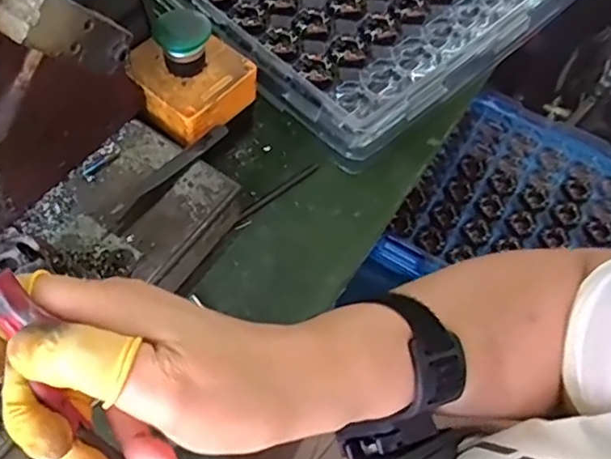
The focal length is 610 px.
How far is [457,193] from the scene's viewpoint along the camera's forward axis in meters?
0.733

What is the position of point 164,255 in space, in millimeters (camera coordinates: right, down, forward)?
(-87, 15, 364)

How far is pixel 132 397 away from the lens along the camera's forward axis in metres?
0.196

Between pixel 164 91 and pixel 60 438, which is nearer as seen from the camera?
pixel 60 438

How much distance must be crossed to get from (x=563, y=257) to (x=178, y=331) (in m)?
0.240

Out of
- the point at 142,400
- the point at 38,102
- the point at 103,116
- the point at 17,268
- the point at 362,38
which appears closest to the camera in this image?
the point at 142,400

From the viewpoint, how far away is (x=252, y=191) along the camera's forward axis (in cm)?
45.0

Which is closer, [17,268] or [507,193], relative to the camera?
[17,268]

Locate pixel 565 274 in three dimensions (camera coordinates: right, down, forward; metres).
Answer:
(0.137, 0.023, 0.352)

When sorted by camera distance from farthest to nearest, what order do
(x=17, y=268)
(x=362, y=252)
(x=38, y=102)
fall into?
(x=362, y=252)
(x=38, y=102)
(x=17, y=268)

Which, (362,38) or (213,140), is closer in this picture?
(213,140)

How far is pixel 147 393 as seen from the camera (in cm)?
19.6

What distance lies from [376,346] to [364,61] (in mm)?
294

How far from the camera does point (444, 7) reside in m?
0.536

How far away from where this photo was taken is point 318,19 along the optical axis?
50.7 centimetres

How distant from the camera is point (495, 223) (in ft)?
2.385

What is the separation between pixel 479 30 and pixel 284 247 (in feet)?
0.873

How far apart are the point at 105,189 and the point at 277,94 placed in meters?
0.164

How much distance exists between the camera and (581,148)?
2.607 ft

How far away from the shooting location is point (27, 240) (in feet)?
0.927

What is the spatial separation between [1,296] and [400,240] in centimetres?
53.1

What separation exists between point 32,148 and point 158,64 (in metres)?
0.115

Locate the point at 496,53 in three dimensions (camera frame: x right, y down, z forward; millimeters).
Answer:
(153, -145, 518)
